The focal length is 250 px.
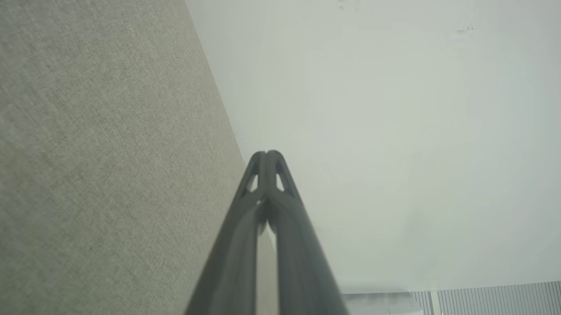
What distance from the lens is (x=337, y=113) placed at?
2.139 feet

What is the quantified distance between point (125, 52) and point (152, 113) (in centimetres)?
5.5

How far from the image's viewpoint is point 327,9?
19.73 inches

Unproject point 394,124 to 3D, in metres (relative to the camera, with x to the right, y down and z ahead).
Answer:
(0.304, -0.089, 0.671)

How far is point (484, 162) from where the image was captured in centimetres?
74.8

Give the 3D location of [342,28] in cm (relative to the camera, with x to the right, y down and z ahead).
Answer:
(13.4, -27.9, 52.4)

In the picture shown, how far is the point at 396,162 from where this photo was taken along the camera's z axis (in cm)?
74.9

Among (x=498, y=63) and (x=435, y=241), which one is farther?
(x=435, y=241)

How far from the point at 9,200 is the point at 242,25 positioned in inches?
20.19

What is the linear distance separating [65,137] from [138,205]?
0.076m

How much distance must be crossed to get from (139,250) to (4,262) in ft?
0.292

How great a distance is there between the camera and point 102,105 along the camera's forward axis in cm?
17.5

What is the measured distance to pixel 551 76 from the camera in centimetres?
58.3

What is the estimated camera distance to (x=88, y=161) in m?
0.161

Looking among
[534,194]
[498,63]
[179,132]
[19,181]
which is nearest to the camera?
[19,181]

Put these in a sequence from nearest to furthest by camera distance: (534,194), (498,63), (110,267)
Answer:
1. (110,267)
2. (498,63)
3. (534,194)

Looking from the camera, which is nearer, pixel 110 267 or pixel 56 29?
pixel 56 29

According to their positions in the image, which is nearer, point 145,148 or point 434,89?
point 145,148

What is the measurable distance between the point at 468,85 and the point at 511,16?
162mm

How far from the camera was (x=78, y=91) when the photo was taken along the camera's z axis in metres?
0.157

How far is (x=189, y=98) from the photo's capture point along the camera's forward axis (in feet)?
0.990

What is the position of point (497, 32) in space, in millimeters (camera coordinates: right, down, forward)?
(478, -275, 523)

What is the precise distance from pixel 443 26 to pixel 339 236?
748 mm
